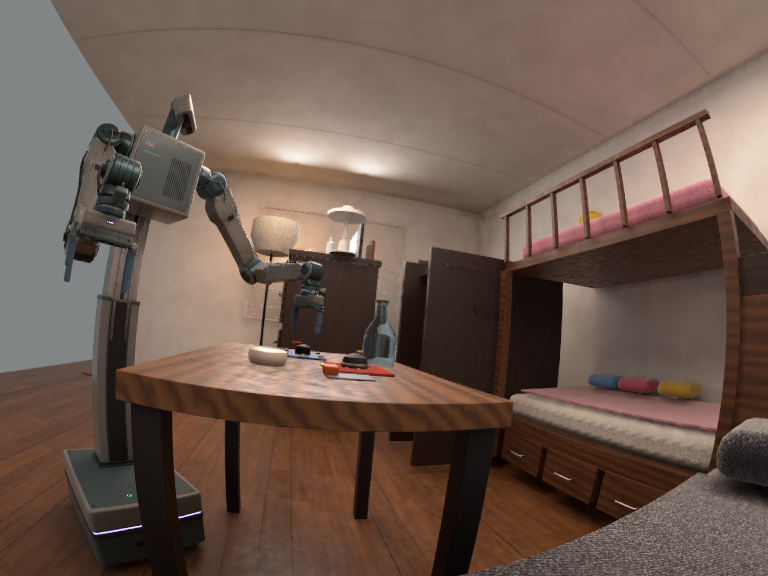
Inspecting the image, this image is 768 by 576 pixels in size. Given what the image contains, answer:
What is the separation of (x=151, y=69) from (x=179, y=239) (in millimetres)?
2216

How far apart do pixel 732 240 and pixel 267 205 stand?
4.274 meters

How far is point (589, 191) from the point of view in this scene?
2.637 m

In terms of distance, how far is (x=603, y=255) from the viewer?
5.179 ft

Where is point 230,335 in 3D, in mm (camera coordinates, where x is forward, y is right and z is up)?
(3697, -1803, -558)

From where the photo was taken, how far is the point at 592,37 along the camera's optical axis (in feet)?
4.546

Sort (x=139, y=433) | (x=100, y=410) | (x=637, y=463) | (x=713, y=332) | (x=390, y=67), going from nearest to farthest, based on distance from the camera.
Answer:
(x=139, y=433) < (x=100, y=410) < (x=637, y=463) < (x=713, y=332) < (x=390, y=67)

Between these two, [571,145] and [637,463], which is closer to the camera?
[637,463]

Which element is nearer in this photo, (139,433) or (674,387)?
(139,433)

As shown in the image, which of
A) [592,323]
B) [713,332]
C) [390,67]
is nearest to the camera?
[713,332]

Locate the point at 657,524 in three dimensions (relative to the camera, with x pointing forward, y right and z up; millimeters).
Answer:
(394, 534, -462)

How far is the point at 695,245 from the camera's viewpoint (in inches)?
45.25

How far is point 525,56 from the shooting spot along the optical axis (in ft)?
5.633

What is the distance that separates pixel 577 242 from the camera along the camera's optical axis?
1.724 metres

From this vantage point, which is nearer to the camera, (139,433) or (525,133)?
(139,433)

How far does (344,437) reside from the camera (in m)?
2.642

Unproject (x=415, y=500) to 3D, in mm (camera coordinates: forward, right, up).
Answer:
(1594, 171, -1152)

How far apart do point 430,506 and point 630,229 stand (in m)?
1.695

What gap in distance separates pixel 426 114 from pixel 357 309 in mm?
1773

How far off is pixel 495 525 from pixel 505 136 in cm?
291.5

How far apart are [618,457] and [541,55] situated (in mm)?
2315

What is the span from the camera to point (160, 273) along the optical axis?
353.3cm

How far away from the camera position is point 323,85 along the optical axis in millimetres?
2262
